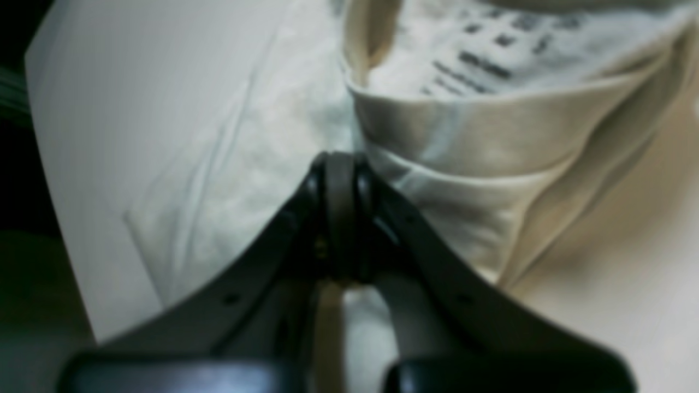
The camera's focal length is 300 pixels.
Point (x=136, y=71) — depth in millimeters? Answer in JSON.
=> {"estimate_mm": 255}
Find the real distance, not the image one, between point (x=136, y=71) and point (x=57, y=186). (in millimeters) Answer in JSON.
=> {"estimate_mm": 133}
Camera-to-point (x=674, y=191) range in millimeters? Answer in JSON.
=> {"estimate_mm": 96}
